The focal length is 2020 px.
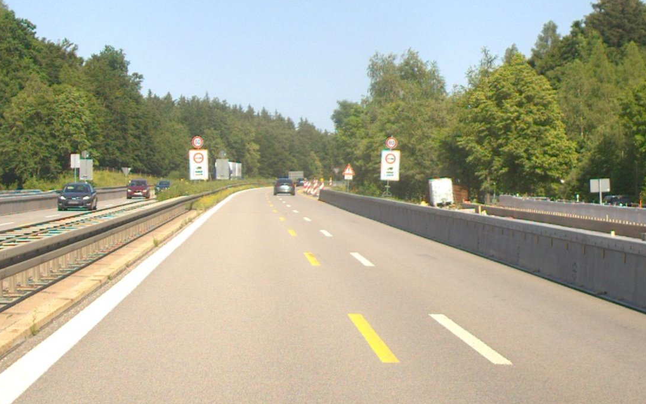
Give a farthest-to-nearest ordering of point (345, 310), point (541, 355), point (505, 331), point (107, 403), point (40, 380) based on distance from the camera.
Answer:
1. point (345, 310)
2. point (505, 331)
3. point (541, 355)
4. point (40, 380)
5. point (107, 403)

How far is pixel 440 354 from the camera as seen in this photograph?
16873mm

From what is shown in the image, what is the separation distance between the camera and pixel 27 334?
17.3 meters

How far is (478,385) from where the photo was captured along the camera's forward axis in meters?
14.5

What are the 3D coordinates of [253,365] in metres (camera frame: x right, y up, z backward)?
(-0.54, -1.27, -15.74)

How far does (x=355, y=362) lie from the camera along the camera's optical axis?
1609cm

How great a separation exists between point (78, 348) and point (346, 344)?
2.49 m

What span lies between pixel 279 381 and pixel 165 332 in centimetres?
433

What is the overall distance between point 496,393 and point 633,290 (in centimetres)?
1157

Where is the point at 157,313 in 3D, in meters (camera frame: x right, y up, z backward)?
(-1.73, -1.17, -21.25)

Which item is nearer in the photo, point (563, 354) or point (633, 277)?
point (563, 354)

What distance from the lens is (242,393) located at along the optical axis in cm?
1375

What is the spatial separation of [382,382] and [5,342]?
3487mm

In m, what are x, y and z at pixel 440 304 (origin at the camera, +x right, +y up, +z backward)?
(1.36, -1.17, -23.35)

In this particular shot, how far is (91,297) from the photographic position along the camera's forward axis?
75.8 ft

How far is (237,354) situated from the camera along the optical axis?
16619 mm

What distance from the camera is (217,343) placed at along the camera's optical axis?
58.2 ft

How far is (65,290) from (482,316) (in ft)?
16.4

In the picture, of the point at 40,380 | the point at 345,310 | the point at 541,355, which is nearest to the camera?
the point at 40,380

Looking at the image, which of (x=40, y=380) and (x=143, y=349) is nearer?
(x=40, y=380)

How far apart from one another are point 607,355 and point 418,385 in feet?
10.6

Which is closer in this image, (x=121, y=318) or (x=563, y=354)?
(x=563, y=354)

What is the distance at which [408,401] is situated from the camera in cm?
1342
